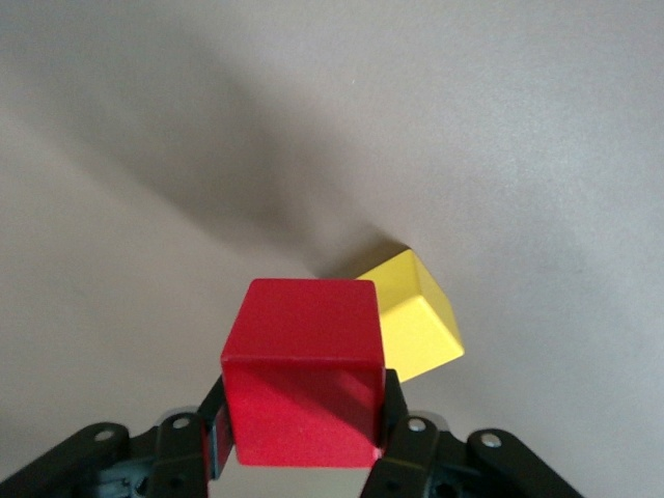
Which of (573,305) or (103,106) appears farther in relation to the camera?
(573,305)

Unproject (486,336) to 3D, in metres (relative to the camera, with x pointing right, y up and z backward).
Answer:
(0.104, -0.058, -0.277)

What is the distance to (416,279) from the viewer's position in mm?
203

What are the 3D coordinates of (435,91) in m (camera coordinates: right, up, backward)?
(0.051, 0.082, -0.203)

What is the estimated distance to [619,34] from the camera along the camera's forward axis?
0.607ft

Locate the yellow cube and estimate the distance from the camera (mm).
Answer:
(415, 315), 188 mm

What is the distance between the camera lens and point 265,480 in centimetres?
38.1

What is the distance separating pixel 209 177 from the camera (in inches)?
9.22

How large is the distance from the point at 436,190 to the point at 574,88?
82 millimetres

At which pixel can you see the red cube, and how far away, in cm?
(303,368), 12.5 cm

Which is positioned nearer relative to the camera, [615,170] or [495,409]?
[615,170]

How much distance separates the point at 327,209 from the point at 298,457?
13.9cm

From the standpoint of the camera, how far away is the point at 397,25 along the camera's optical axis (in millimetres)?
189

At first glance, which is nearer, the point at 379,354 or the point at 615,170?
the point at 379,354

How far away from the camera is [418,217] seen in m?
0.237

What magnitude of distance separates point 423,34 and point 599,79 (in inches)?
3.49

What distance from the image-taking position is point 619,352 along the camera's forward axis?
27.6 cm

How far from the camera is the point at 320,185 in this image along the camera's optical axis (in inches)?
9.12

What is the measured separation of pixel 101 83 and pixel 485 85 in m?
0.200
